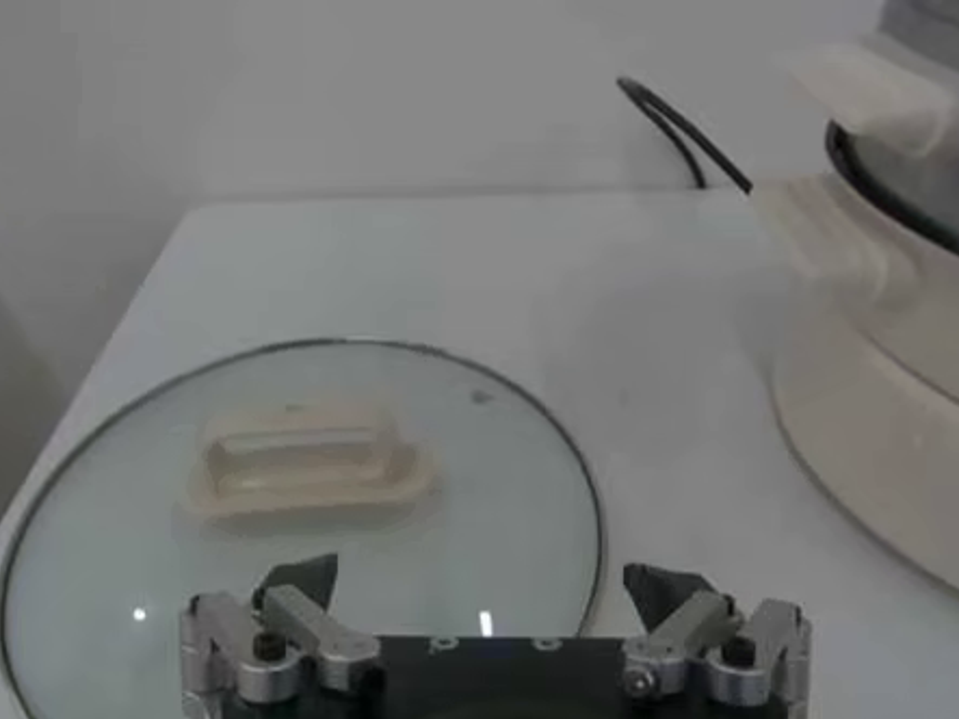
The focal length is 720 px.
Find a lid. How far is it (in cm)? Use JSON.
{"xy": [473, 551], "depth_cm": 32.6}
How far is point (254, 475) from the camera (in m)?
0.32
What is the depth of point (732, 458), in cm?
37.5
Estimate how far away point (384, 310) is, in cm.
48.6
